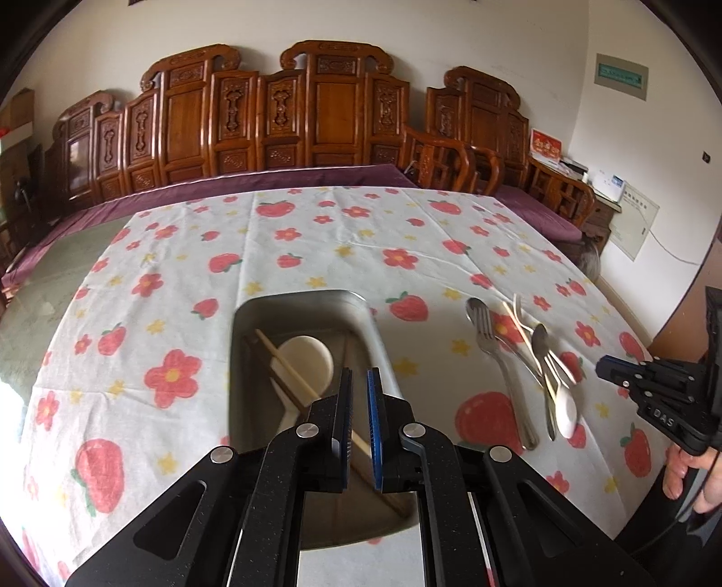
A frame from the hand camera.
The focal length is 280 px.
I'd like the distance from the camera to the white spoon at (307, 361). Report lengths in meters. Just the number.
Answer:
0.233
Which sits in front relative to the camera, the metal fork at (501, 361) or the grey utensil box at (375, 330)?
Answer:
grey utensil box
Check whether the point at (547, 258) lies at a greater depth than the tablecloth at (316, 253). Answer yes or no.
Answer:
Yes
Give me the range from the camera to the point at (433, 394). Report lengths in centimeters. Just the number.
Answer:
24.8
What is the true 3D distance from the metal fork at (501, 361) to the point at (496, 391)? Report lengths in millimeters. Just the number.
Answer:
42
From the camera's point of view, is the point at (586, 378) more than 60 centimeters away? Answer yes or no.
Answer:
No
